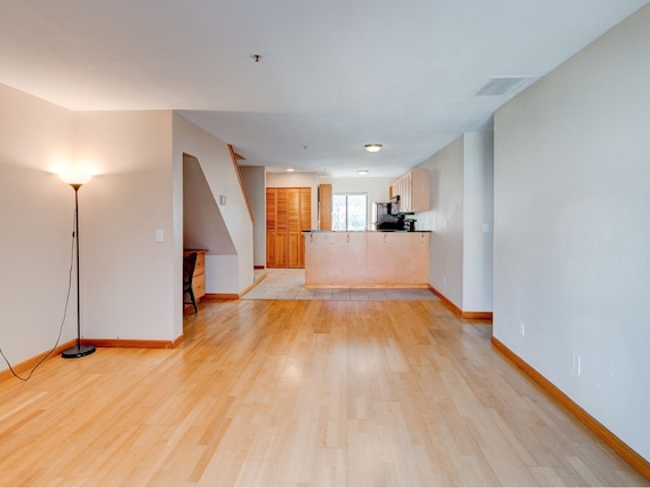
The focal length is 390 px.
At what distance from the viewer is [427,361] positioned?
371 centimetres

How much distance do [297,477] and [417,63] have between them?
2779 millimetres

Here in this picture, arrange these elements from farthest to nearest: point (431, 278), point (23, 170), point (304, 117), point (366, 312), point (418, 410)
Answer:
1. point (431, 278)
2. point (366, 312)
3. point (304, 117)
4. point (23, 170)
5. point (418, 410)

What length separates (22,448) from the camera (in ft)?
7.34

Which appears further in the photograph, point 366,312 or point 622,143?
point 366,312

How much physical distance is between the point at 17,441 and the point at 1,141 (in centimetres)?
237

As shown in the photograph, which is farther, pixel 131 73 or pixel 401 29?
pixel 131 73

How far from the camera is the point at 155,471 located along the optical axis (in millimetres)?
2037

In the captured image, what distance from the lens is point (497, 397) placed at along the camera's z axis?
9.81ft

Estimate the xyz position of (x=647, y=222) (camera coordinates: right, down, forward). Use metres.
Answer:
(1.69, -0.11, 2.13)

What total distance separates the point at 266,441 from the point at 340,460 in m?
0.47

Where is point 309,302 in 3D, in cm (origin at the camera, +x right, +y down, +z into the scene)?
(-27, 94, 636)

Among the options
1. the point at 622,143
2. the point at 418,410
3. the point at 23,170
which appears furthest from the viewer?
the point at 23,170

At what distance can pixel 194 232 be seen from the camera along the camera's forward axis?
6.04 m

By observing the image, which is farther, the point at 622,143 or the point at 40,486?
the point at 622,143

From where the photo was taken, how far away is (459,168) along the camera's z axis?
5538 millimetres

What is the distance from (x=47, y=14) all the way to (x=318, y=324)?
158 inches

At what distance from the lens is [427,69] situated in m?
3.01

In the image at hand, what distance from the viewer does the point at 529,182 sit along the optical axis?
3.44 m

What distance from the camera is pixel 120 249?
4.10 m

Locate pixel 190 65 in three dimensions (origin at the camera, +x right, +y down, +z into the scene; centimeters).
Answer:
(-100, -131, 287)

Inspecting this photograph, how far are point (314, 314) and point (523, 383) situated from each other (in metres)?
2.89

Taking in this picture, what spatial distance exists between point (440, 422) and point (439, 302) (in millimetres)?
3969
